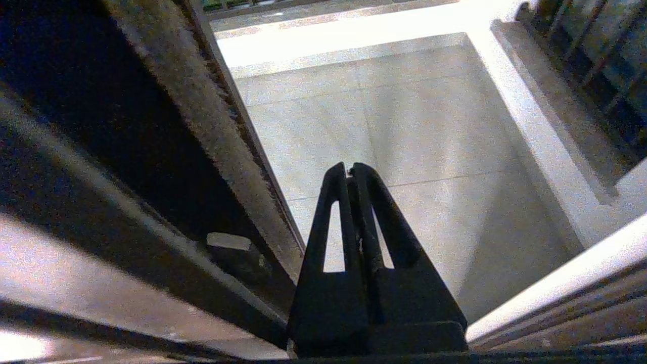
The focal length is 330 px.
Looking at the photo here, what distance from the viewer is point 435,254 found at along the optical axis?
1.097 m

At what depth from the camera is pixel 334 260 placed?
108.6 centimetres
